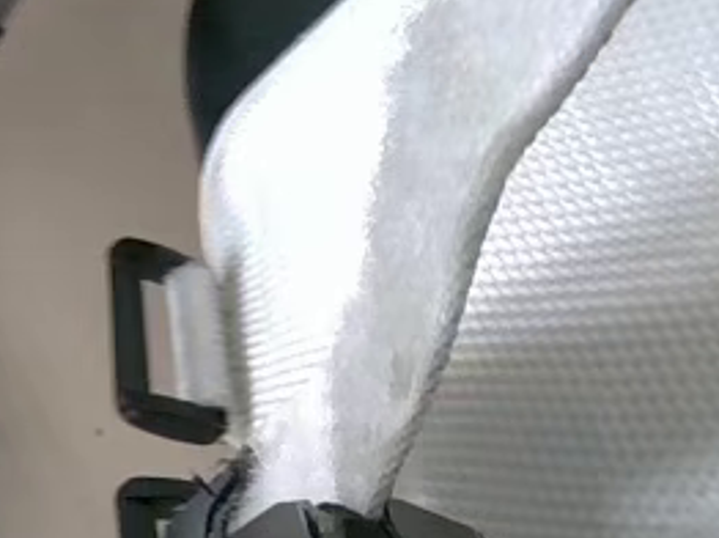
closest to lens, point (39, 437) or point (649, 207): point (649, 207)
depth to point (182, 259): 17 centimeters
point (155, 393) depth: 16 centimeters
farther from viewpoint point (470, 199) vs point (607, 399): point (607, 399)
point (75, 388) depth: 22 centimeters
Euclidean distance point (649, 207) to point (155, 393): 8 centimeters
